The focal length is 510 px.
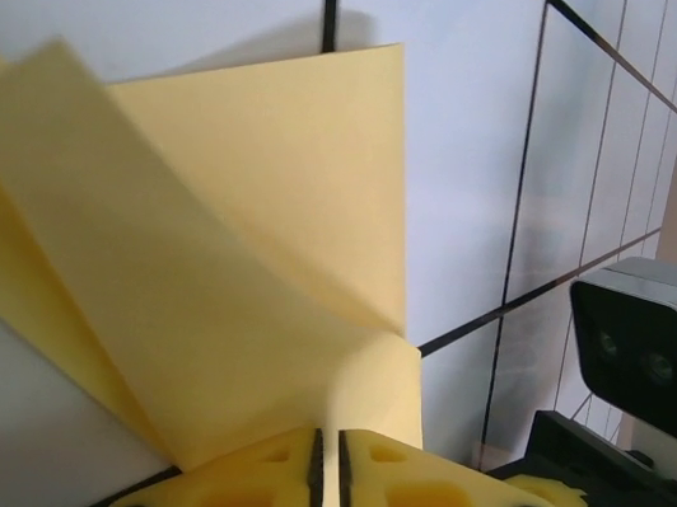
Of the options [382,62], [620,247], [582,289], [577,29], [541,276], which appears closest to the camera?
[382,62]

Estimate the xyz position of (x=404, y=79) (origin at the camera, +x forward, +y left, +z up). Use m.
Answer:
(0.102, -0.013, 0.035)

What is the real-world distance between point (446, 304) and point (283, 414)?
66 mm

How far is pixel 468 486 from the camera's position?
6.9 cm

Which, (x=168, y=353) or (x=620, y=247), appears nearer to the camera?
(x=168, y=353)

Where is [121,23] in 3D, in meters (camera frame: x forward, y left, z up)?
(0.057, 0.025, 0.026)

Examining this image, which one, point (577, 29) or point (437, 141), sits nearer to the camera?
point (437, 141)

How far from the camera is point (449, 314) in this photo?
0.141 m

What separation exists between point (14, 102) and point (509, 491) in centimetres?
7.6

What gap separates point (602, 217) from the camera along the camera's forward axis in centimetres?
27.2

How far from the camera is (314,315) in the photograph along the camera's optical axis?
0.091 meters

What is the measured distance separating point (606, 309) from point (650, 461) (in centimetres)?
5.7

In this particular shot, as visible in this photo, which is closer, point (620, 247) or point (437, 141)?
point (437, 141)

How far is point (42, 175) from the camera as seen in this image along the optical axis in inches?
2.07

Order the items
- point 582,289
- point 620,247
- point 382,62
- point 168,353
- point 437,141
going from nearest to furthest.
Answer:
point 168,353
point 382,62
point 437,141
point 582,289
point 620,247

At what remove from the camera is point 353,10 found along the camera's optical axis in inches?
3.45

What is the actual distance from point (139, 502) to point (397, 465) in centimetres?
3.6

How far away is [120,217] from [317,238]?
37 millimetres

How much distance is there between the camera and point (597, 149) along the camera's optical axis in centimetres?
23.8

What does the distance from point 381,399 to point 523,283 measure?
3.78 inches

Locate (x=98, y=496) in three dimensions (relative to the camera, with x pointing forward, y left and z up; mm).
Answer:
(64, 32, -32)

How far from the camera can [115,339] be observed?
62 mm

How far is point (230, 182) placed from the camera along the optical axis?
0.072m
